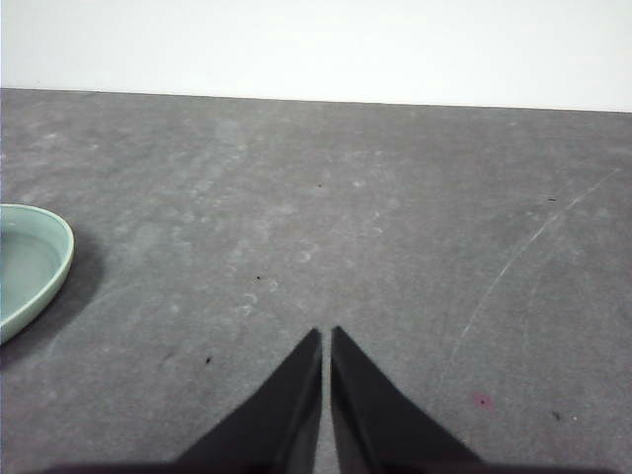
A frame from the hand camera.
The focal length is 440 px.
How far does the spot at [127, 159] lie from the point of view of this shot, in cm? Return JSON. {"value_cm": 51.6}
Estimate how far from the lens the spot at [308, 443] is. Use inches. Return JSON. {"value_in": 3.8}
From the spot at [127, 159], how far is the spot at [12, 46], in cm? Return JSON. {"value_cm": 42.6}
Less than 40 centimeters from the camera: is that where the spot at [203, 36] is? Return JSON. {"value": false}
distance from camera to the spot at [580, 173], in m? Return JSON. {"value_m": 0.483}
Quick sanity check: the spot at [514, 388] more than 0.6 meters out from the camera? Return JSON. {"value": false}
